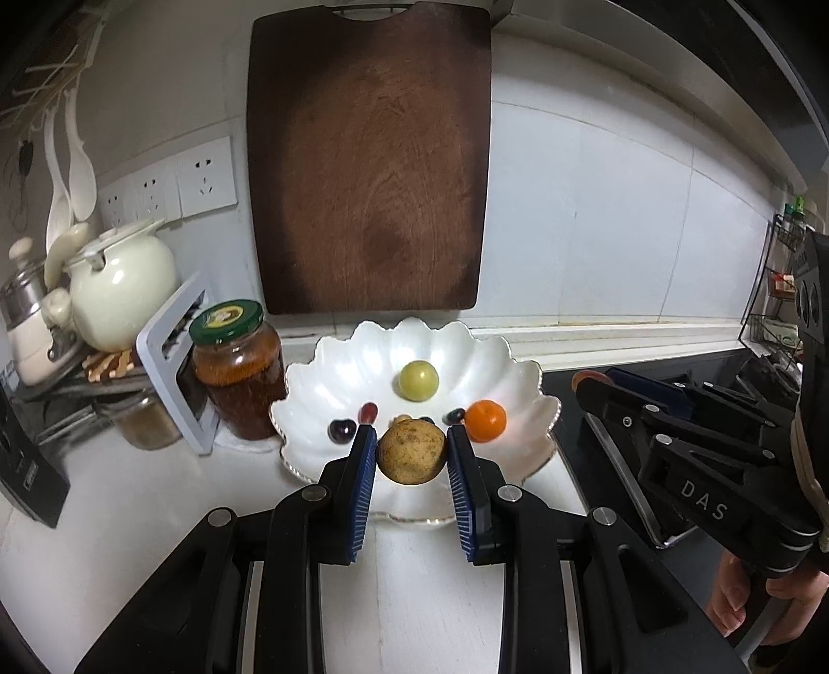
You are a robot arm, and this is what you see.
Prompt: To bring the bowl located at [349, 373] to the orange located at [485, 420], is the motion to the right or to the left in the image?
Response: right

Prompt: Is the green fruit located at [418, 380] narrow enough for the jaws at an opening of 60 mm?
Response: Yes

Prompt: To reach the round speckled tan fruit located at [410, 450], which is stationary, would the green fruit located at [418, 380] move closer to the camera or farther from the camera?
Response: closer

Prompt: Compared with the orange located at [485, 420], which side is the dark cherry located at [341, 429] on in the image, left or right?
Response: left

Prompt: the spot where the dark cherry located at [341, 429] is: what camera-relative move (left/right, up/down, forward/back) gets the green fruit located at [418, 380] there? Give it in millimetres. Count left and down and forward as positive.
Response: 81, 48, -48

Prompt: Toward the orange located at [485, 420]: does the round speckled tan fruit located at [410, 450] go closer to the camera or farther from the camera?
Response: farther

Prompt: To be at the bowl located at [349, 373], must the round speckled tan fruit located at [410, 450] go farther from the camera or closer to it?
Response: farther

